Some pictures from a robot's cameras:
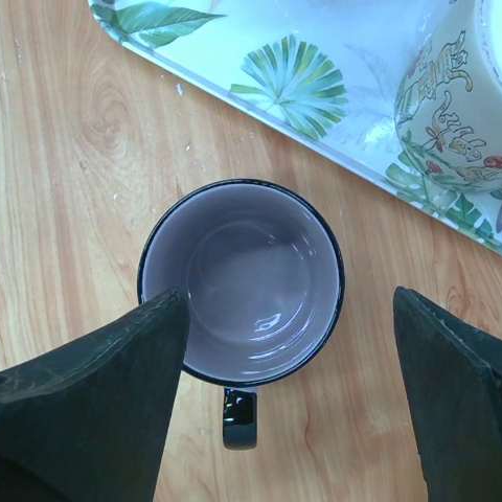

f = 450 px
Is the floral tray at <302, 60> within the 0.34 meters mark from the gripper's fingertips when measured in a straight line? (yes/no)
yes
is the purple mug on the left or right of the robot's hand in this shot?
left
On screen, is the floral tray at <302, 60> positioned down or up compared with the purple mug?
up
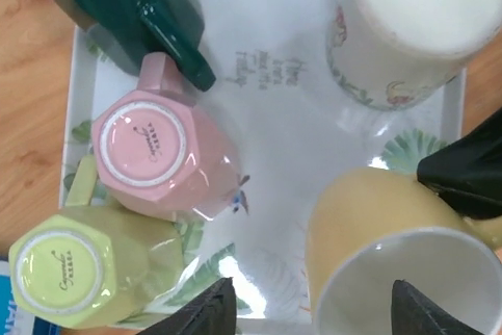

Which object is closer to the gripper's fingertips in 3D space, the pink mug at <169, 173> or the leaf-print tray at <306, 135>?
the pink mug
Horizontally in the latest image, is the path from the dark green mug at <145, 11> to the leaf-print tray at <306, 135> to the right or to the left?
right
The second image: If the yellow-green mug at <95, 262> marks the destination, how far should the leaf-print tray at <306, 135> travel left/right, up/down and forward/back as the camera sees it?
0.114 meters left, then 0.097 meters down, then 0.119 meters back
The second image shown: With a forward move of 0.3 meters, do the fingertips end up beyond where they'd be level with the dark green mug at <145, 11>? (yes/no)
yes
